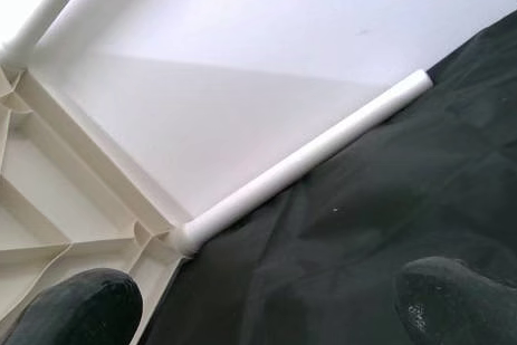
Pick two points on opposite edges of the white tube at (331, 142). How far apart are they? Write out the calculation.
True size ≈ 40.9 cm
Edge pixels: (175, 246), (429, 77)
Size in the image = √((429 − 175)² + (246 − 77)²) = 305 px
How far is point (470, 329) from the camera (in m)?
0.08
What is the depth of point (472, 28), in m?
0.52
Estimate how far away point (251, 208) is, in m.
0.65
